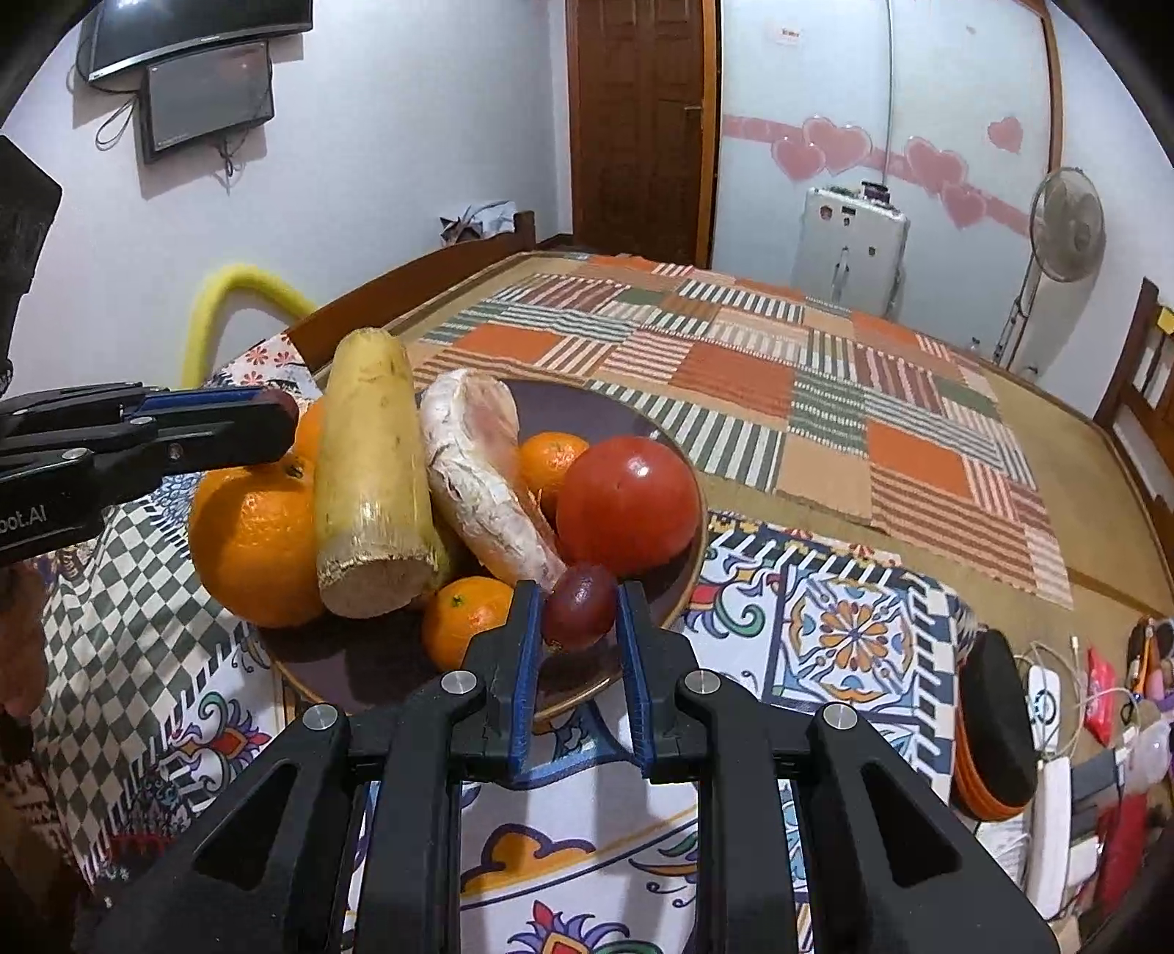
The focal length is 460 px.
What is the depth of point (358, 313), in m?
0.760
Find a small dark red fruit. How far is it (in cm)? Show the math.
Location: (580, 607)
Opposite edges: (576, 649), (582, 564)
Apparent span = sqrt((582 - 576)^2 + (649 - 564)^2) = 85 px
Actual span: about 2.3 cm
Depth = focal length * actual span / apparent span = 460 * 2.3 / 85 = 12.4 cm
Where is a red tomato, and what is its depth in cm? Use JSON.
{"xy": [629, 508], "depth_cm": 13.7}
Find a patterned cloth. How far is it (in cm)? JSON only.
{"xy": [858, 415], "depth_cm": 58.4}
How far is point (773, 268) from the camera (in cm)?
164.4
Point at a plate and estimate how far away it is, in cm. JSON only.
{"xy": [352, 664], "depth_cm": 13.5}
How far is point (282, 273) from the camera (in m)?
1.074
